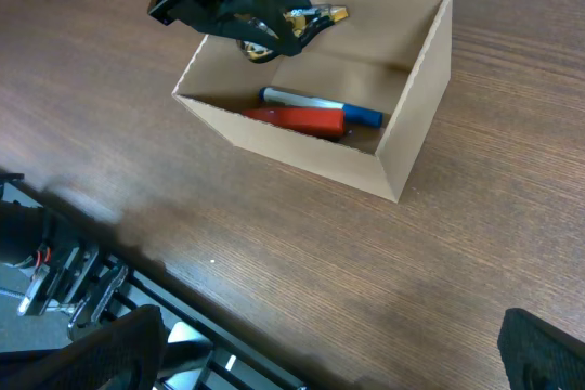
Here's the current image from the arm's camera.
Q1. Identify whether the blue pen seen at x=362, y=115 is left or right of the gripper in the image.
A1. Right

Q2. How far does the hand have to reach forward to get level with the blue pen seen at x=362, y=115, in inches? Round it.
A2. About 10 in

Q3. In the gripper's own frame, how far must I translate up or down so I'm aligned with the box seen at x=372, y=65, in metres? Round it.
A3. Up by 0.04 m

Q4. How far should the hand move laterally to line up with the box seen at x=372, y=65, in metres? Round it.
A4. Right by 0.04 m

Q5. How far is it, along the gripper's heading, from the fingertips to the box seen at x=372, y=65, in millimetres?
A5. About 313 mm

